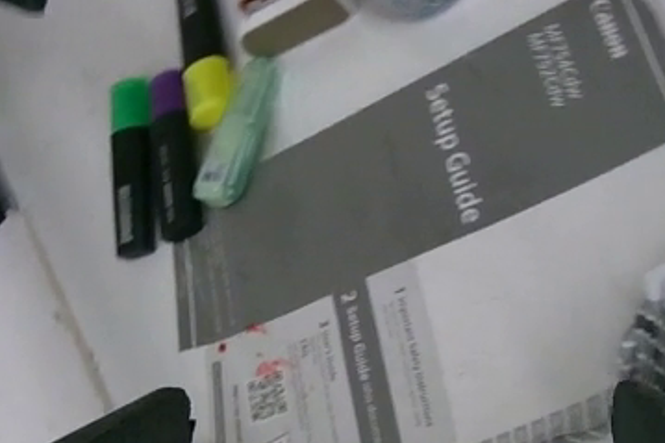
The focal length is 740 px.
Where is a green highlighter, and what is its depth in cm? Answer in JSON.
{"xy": [234, 147], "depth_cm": 36.7}
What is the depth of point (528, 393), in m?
0.274
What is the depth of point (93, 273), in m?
0.421
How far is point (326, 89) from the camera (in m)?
0.371
